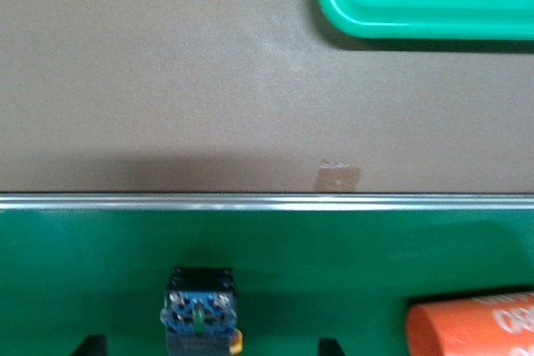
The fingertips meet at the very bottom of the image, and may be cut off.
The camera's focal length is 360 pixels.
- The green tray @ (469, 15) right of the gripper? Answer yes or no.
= yes
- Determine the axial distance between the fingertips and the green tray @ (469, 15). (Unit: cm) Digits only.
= 6.8
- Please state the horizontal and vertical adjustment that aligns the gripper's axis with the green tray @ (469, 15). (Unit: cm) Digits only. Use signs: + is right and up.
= (14.9, 17.3)
